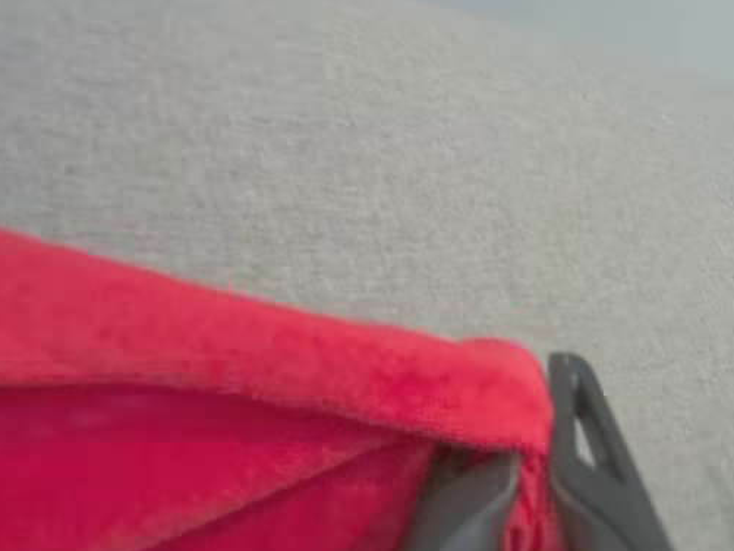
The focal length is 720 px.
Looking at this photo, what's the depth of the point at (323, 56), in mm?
268 mm
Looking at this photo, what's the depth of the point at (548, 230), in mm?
280 mm
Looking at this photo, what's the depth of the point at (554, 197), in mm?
291 mm
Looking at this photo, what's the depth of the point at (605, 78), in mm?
355 mm
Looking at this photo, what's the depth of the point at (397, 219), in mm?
248 mm
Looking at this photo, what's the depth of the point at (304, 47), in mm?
266 mm
